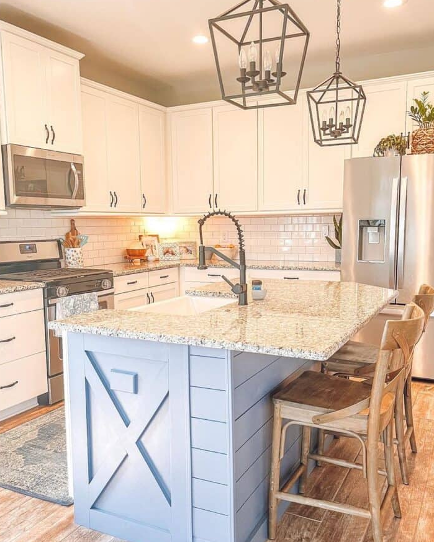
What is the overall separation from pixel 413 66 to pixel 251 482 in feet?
13.5

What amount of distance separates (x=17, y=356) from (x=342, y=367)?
2.16m

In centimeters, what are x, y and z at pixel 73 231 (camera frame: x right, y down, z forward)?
(-131, -36, 458)

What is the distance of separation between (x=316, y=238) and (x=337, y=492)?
3.06 metres

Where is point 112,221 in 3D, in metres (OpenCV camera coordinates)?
(-1.07, -0.50, 5.16)

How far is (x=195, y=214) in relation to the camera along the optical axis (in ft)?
17.6

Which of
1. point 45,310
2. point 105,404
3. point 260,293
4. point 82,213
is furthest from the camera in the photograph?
point 82,213

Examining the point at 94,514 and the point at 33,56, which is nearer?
the point at 94,514

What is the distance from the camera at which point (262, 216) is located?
5254 mm

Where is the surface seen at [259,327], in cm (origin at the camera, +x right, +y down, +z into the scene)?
(16, 21, 192)

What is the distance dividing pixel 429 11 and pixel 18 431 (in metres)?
4.12

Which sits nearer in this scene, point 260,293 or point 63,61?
point 260,293

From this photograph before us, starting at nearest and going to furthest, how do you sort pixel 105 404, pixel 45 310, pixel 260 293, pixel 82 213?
pixel 105 404
pixel 260 293
pixel 45 310
pixel 82 213

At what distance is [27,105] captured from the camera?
367cm

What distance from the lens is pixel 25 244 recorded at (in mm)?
4090

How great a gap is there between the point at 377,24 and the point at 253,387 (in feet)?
10.8

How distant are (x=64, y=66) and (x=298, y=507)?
3.54m

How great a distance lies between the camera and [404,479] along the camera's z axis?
2.50 m

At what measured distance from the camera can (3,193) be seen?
356 cm

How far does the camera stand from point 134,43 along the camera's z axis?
4294 millimetres

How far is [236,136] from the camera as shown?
506 cm

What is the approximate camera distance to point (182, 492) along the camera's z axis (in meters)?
1.89

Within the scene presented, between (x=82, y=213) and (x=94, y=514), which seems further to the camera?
(x=82, y=213)
